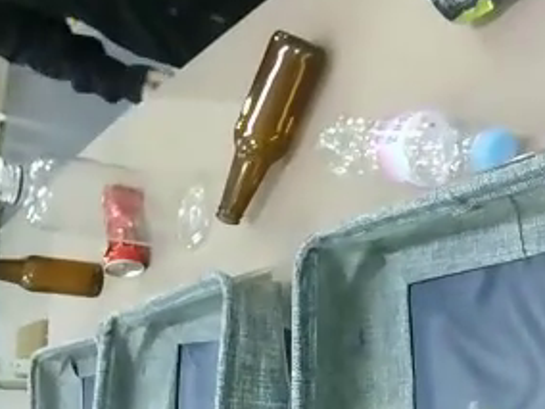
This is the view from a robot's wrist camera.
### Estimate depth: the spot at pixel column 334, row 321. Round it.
50 cm

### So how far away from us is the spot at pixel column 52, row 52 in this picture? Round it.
100 cm

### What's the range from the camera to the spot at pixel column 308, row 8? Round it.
69 cm

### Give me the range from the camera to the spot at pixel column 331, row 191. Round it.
61 cm

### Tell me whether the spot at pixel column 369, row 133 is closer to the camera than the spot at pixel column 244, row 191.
Yes

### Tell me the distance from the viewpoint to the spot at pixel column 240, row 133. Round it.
67 cm

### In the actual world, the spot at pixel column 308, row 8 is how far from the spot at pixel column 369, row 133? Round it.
23 cm

